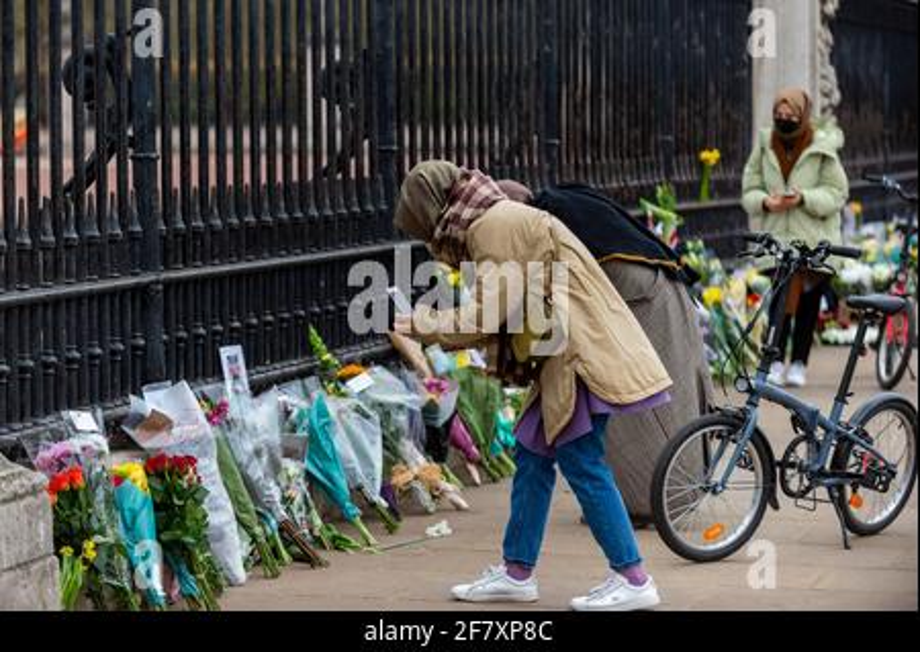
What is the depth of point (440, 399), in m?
16.53
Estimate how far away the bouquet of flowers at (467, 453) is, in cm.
1689.1
